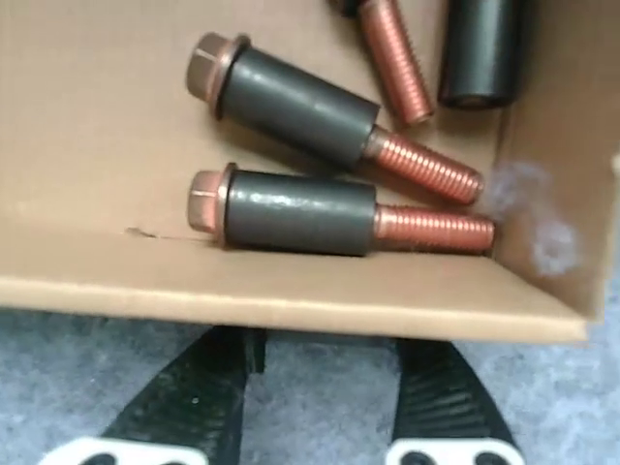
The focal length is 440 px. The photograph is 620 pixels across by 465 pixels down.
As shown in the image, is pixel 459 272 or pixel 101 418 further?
pixel 101 418

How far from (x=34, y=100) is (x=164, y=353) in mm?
77

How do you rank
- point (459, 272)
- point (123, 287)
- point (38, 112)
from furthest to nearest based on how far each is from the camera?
1. point (38, 112)
2. point (459, 272)
3. point (123, 287)

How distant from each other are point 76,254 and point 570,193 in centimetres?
9.8

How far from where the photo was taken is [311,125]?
0.099 m

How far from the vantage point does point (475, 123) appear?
11.4 cm

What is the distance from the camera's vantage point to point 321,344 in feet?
0.405

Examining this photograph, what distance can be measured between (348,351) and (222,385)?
1.66 inches

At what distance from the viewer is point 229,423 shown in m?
0.083

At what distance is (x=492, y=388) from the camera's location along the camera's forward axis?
0.403 ft

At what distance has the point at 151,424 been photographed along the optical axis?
0.260ft

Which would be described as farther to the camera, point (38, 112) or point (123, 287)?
point (38, 112)

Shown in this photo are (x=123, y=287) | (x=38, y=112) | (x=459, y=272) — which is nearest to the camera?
(x=123, y=287)

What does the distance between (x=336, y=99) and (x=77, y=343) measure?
10.0 cm

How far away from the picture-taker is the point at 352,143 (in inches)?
3.92

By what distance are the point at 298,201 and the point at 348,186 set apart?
12mm

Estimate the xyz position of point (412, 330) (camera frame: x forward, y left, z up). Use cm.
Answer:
(7.0, -1.5, -1.6)

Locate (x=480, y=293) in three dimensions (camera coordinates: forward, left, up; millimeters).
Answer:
(81, -30, -11)

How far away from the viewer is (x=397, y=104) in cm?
10.7

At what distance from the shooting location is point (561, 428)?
0.404 feet

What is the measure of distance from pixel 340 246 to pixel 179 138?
5.3 centimetres

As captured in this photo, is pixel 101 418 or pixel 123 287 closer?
pixel 123 287

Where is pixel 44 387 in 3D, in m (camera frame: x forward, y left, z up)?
(0.129, 0.082, -0.046)
